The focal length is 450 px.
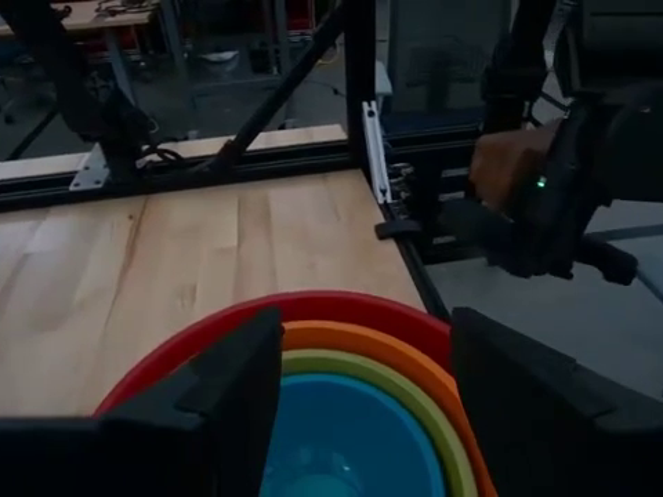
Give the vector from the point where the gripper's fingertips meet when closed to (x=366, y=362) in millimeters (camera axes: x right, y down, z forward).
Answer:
(13, 57, 195)

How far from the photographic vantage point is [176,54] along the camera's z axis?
2363 millimetres

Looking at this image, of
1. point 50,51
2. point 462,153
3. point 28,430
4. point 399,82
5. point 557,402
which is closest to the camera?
point 28,430

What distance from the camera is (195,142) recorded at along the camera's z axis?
77.5cm

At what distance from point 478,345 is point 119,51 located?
292.8 centimetres

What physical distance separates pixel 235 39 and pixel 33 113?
1.515m

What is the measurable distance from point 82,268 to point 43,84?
338.6cm

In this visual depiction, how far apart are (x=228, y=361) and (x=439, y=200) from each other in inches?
27.75

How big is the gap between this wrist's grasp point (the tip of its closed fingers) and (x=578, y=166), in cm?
19.9

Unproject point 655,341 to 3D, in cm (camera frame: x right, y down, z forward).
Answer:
(104.5, 30.1, 141.6)

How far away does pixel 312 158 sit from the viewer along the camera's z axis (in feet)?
2.305

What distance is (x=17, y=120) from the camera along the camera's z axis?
9.869ft

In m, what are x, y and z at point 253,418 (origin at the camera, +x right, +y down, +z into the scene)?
(-0.014, 0.030, 0.078)

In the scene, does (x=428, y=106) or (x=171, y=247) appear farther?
(x=428, y=106)

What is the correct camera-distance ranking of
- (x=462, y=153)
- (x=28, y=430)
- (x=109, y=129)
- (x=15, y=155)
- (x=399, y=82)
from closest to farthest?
(x=28, y=430)
(x=109, y=129)
(x=462, y=153)
(x=399, y=82)
(x=15, y=155)

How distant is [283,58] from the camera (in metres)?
2.680

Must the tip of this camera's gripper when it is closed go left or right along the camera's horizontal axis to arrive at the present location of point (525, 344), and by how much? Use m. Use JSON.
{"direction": "right", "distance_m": 0.026}

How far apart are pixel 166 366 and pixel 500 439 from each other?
258 millimetres

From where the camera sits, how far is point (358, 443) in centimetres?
29.2

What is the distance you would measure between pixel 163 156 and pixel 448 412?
1.929 feet

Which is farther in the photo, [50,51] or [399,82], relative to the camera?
[399,82]

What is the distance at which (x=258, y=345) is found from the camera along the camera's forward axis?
8.2cm

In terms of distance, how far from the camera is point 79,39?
2.711 meters

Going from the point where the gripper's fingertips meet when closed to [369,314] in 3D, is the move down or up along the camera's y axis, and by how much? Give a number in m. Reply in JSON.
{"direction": "down", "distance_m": 0.027}

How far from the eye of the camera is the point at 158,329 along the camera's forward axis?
459 millimetres

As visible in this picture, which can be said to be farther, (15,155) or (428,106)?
(15,155)

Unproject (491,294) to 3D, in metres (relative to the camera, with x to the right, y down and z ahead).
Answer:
(0.578, 0.168, 1.613)
